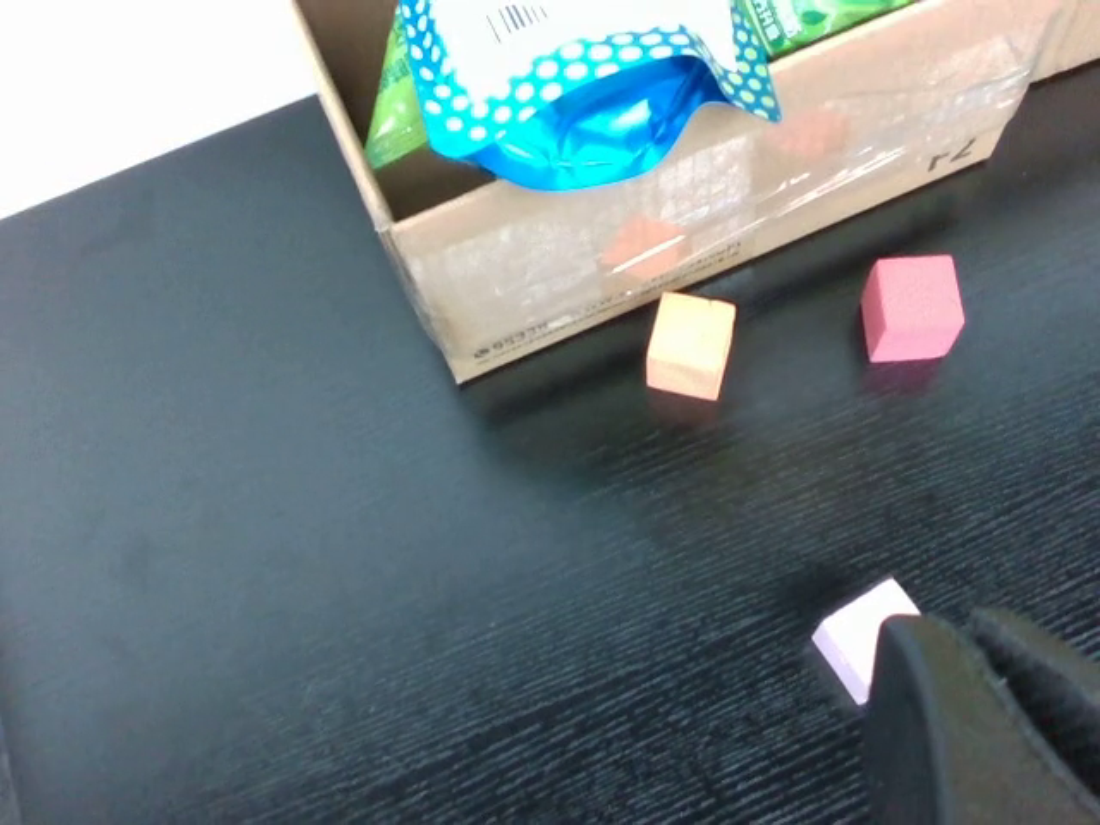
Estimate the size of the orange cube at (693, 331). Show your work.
Real size ≈ 5.0 cm
Opposite edges: (679, 394), (701, 297)
Apparent size = √((701 - 679)² + (394 - 297)²) = 99 px
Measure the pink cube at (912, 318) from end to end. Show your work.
Real size ≈ 5.0 cm
Opposite edges: (908, 258), (916, 359)
Apparent size = √((916 - 908)² + (359 - 258)²) = 101 px
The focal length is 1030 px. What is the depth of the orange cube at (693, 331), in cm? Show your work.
Distance = focal length · real size / apparent size = 1030 · 5.0 / 99 = 52.0 cm
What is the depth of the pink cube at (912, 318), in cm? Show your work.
Distance = focal length · real size / apparent size = 1030 · 5.0 / 101 = 51.0 cm
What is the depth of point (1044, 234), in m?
0.54
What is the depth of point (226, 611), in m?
0.51
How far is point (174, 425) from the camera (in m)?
0.55
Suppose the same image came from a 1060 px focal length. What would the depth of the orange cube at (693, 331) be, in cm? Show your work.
Distance = focal length · real size / apparent size = 1060 · 5.0 / 99 = 53.5 cm
